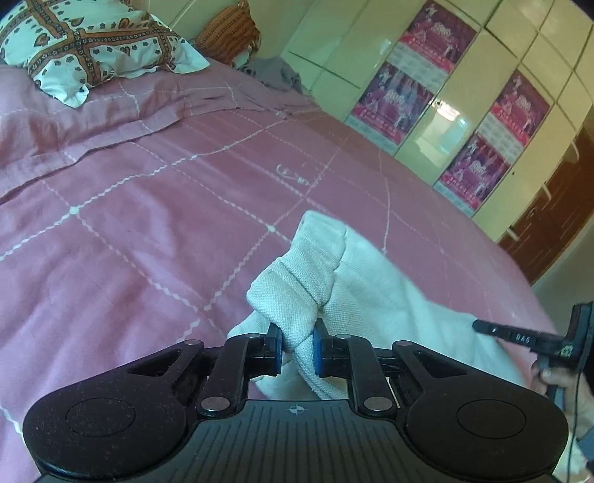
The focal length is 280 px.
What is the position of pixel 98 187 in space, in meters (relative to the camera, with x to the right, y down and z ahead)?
(-0.188, -0.066, 0.207)

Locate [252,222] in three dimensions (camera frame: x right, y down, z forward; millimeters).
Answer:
(-48, -37, 294)

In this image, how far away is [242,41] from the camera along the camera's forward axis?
74.1 cm

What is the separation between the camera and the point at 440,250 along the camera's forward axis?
0.54 m

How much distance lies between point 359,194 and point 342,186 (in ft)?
0.13

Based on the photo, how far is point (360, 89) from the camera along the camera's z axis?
60.23 inches

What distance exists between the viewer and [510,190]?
1580 millimetres

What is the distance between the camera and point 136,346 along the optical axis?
139 millimetres

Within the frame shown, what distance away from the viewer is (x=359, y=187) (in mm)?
541

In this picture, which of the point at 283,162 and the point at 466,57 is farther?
the point at 466,57

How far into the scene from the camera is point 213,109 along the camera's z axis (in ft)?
1.58

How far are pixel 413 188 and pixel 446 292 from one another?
562 mm

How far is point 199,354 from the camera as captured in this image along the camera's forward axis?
0.09 meters

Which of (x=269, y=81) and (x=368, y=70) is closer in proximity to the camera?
(x=269, y=81)

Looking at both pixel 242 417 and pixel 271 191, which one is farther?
pixel 271 191

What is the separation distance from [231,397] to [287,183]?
1.255 feet

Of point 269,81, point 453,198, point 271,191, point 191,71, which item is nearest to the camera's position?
point 271,191

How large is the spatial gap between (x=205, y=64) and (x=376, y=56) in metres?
1.44

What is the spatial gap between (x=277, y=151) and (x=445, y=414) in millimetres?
493

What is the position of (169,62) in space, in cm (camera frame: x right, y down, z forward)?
(-24.4, -37.1, 38.9)

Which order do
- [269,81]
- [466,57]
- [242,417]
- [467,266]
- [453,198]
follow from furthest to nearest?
[453,198], [466,57], [269,81], [467,266], [242,417]

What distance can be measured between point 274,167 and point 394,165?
76.9cm

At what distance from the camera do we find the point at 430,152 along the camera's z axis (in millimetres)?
1637
